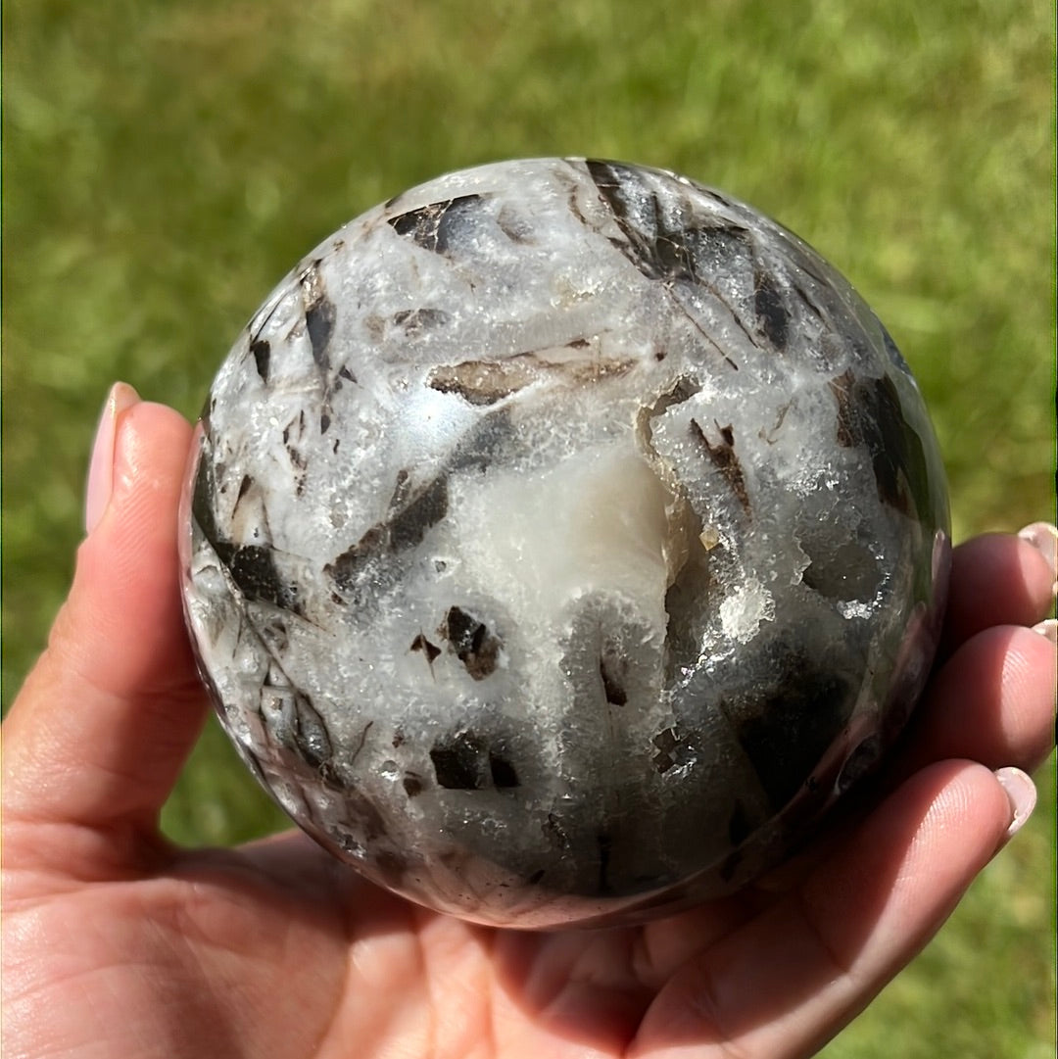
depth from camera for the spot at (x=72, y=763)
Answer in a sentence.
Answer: Along the camera's viewing axis, the spot at (x=72, y=763) is 23.8 cm out.
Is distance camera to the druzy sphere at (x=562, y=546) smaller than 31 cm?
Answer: Yes.
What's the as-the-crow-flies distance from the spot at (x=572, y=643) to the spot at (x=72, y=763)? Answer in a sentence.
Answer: Going straight from the spot at (x=572, y=643) to the spot at (x=72, y=763) covers 8.0 cm.
